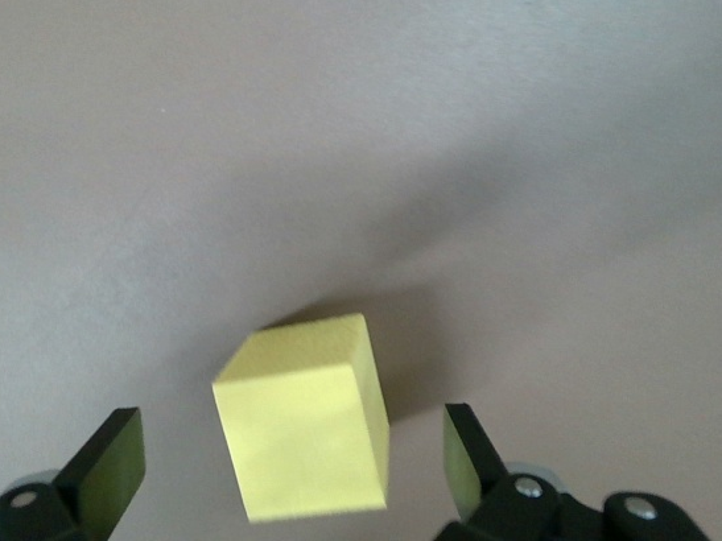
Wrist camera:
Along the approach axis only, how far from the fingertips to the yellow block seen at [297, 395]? About 3.8 centimetres along the axis.
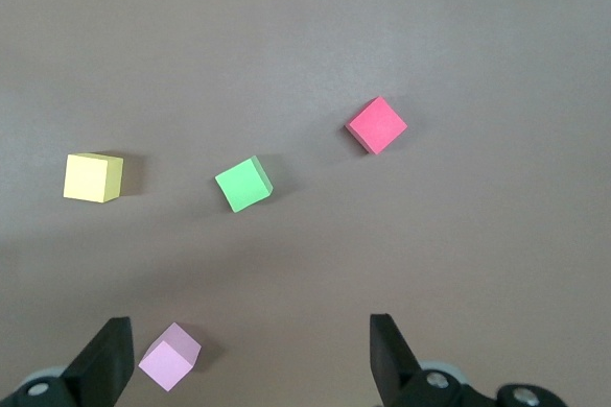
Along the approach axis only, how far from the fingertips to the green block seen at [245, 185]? About 41.5 centimetres along the axis.
